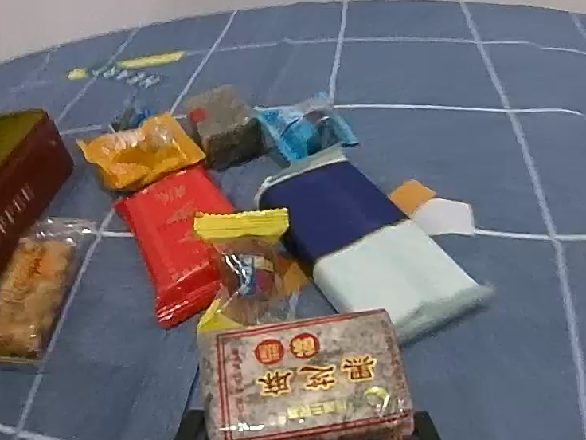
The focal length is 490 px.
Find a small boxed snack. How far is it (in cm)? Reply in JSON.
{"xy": [298, 390], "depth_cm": 10.8}
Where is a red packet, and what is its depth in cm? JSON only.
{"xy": [162, 210], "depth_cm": 25.5}
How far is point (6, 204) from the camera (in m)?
0.26
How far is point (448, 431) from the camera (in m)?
0.17
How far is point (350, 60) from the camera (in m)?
0.37
